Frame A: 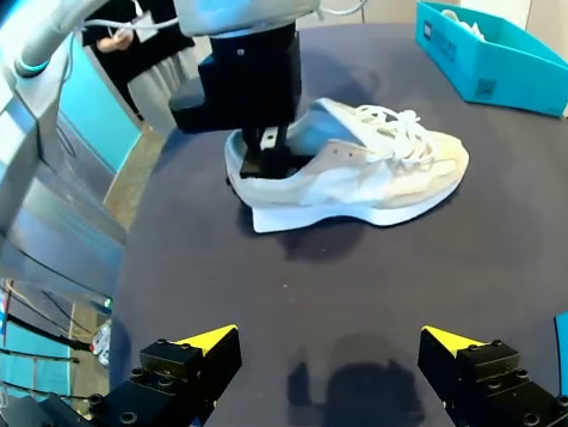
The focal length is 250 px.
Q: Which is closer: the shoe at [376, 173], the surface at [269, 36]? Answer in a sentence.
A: Looking at the shoe at [376, 173] and the surface at [269, 36], the camera sits closer to the surface at [269, 36].
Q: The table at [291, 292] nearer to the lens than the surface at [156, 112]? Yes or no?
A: Yes
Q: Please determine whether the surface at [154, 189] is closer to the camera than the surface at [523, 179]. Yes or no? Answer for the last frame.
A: No
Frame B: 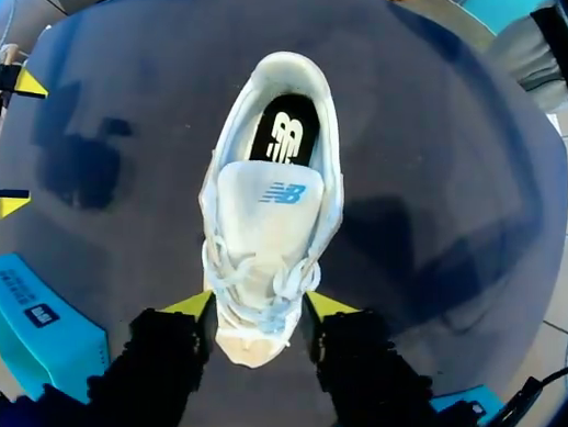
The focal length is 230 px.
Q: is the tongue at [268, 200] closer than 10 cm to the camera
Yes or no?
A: No
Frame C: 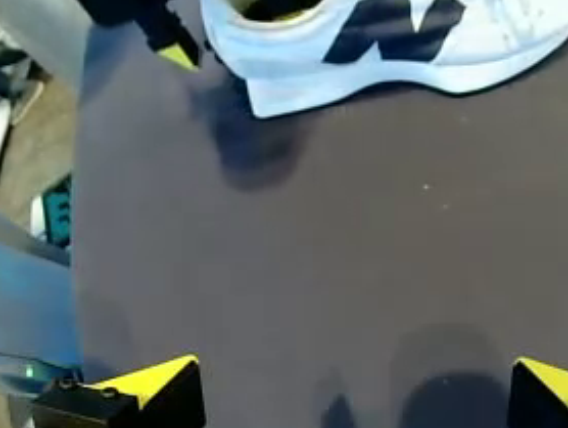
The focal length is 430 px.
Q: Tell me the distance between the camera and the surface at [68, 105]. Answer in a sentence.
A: In this image, the depth of the surface at [68, 105] is roughly 175.0 cm.
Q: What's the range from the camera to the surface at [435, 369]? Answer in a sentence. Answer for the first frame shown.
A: The surface at [435, 369] lies at roughly 8.3 cm from the camera.
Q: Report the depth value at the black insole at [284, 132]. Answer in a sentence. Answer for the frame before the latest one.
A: The distance between the lens and the black insole at [284, 132] is 19.7 cm.
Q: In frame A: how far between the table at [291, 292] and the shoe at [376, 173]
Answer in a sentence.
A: Between the table at [291, 292] and the shoe at [376, 173], the distance is 15.6 cm.
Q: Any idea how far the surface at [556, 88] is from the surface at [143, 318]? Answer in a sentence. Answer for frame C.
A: A string stretched from the surface at [556, 88] to the surface at [143, 318] would measure 36.3 cm.
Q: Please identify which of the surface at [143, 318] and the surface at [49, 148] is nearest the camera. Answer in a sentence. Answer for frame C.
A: Of the two, the surface at [143, 318] and the surface at [49, 148], the one nearest the camera is the surface at [143, 318].
